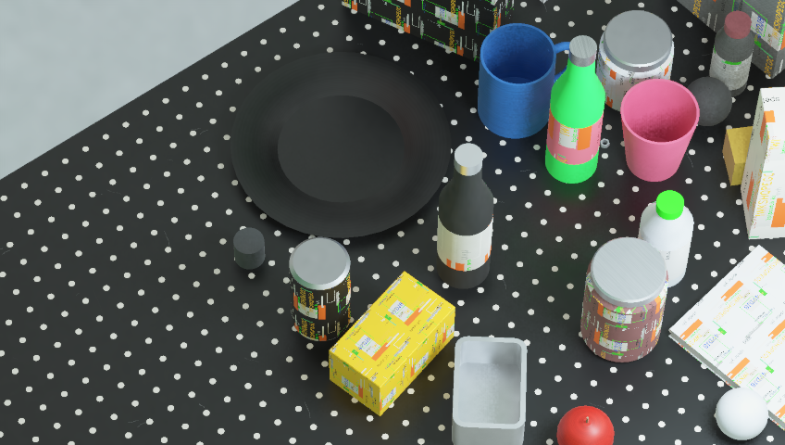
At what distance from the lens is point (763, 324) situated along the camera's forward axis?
10.934ft

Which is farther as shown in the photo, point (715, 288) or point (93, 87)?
point (93, 87)

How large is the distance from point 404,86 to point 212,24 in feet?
3.790

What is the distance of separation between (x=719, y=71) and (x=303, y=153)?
489 millimetres

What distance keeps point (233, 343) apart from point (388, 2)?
1.523 feet

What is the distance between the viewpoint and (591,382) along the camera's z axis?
3.312 metres

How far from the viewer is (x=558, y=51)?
3430 mm

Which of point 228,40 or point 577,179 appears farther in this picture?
point 228,40

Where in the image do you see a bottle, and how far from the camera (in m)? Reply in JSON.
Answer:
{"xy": [465, 222], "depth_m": 3.253}

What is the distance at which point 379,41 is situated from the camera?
11.633 feet

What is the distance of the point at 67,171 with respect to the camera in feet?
11.317

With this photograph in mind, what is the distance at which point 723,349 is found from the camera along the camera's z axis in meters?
3.316

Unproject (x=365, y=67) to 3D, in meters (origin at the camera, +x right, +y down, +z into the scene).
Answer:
(-0.032, -0.181, 3.511)

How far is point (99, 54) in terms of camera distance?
457.8 centimetres

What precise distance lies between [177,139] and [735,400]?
2.359 feet

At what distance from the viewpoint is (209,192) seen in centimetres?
343.6

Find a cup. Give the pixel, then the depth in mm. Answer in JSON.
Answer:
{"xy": [657, 127], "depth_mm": 3461}

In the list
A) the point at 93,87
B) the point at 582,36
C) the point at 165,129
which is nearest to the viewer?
the point at 582,36

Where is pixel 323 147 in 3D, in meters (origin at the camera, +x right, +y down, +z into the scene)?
(-0.079, -0.086, 3.464)
